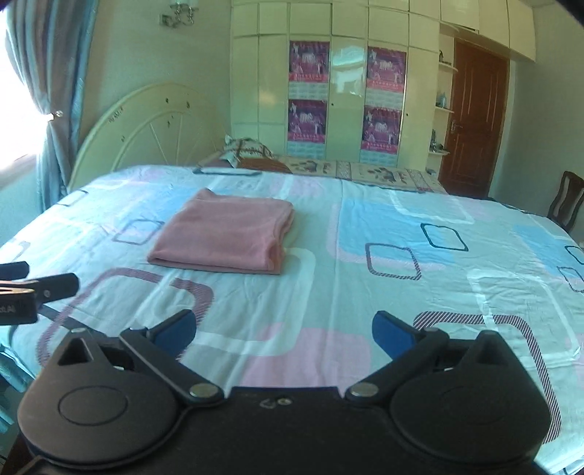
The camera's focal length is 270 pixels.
**If I'm looking through this camera, how far away is the spot at column 489, row 220? Roughly is fine.**
0.66 metres.

**So how far away from us is the spot at column 246, row 240 in this picture? Roughly is fine.**
0.50 metres.

**Could you check which is nearer to the camera, the spot at column 487, row 288 or the spot at column 498, row 133?**
The spot at column 487, row 288.

**Depth to the spot at column 294, row 167, please. Roughly is fine.**
1.99 metres.

**How far away from the viewer does the spot at column 187, row 45 sit? Roughly is fine.**
1.54 metres.

